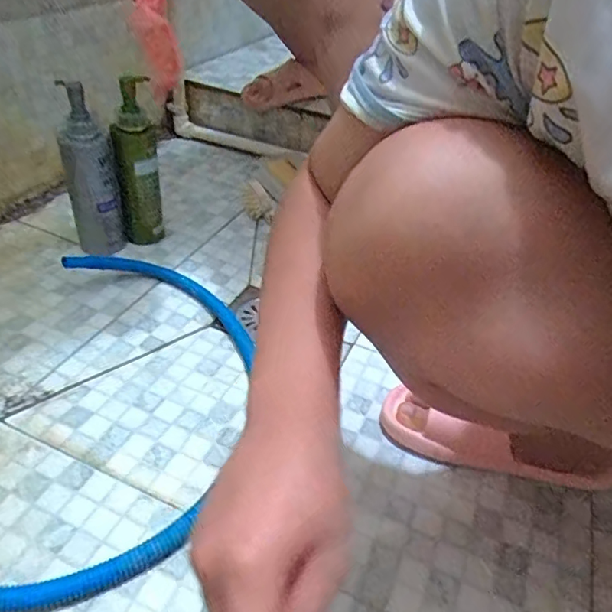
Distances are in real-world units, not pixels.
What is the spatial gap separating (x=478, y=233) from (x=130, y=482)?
0.428 metres

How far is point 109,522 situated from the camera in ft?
1.564

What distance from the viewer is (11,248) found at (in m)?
0.759

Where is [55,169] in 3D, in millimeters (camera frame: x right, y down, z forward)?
(-400, -218, 829)

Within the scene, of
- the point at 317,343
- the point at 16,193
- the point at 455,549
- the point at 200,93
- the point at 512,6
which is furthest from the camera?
the point at 200,93

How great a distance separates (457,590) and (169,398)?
354 mm

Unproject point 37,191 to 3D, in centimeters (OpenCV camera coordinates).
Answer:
(-44.0, -18.8, 85.3)

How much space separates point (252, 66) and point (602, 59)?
119.1cm

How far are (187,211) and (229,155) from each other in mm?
209

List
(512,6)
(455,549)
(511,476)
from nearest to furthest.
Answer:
(512,6) < (455,549) < (511,476)

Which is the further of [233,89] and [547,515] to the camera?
[233,89]

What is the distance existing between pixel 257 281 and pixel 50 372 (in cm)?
31.8

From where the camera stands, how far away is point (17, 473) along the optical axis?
0.507 meters

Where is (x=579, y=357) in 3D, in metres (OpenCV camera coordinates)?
(0.130, 0.025, 0.246)

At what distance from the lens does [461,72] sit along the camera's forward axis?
9.69 inches

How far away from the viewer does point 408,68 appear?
0.266 m

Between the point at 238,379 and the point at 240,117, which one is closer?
the point at 238,379

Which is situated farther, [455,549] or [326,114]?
[326,114]

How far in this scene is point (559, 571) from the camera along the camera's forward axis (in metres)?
0.476

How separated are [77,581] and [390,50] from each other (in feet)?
1.491

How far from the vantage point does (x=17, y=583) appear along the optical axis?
43.2 cm

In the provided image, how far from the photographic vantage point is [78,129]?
2.208ft

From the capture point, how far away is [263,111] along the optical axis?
100.6 centimetres
